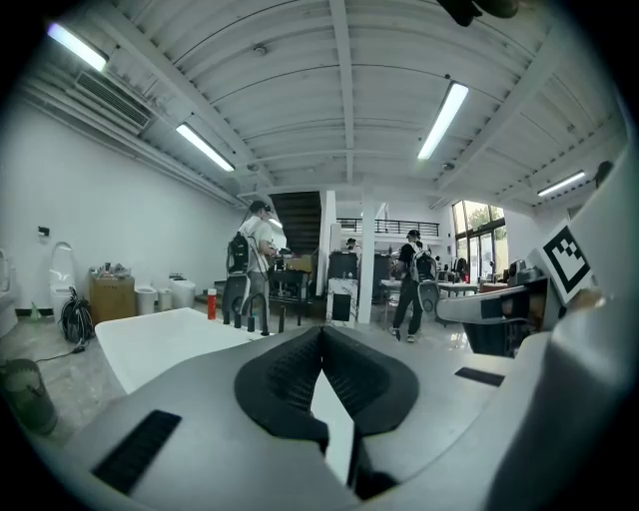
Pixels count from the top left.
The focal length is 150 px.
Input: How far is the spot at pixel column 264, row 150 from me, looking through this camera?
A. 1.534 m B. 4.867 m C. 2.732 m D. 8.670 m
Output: C
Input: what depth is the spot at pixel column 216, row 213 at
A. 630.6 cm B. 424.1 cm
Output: B
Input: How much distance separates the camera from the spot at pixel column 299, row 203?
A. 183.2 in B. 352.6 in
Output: A
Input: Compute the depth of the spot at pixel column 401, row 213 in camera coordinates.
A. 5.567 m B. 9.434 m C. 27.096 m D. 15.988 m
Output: B
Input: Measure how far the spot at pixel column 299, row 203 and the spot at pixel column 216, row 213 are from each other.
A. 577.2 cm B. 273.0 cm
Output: B
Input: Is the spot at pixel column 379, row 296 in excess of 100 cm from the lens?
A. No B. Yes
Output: B
